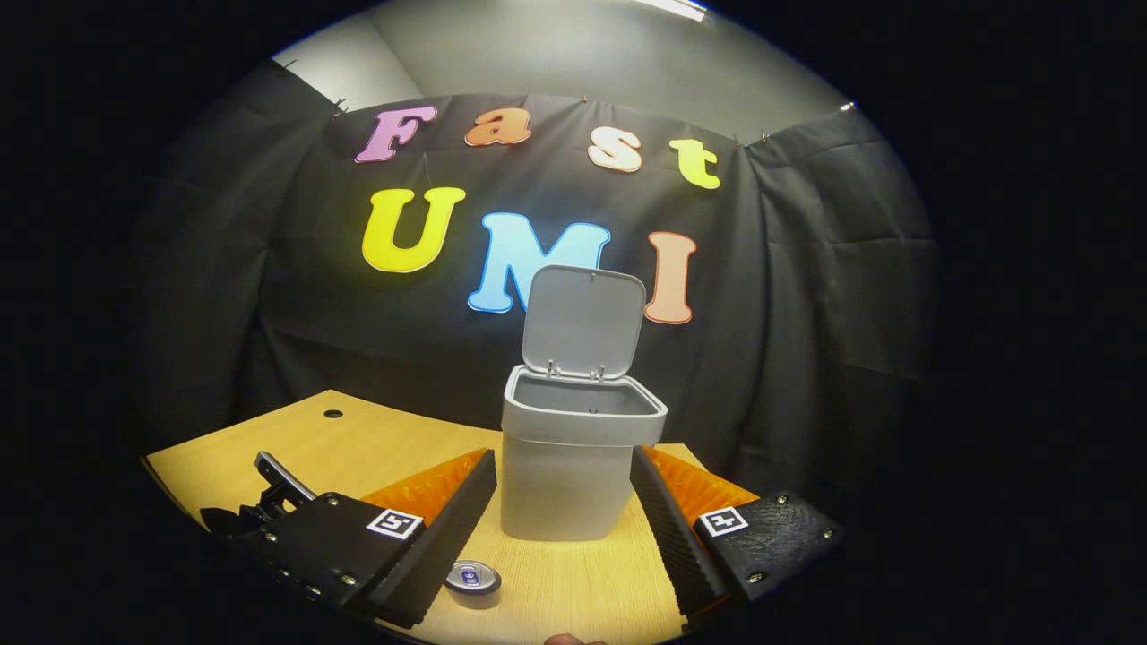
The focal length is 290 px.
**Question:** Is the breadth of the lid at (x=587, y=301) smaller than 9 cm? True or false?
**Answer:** false

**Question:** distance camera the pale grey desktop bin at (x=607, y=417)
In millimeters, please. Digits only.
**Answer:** 274

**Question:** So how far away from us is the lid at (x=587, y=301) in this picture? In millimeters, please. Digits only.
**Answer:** 461

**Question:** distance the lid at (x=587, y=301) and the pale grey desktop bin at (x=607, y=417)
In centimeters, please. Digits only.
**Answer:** 24.1

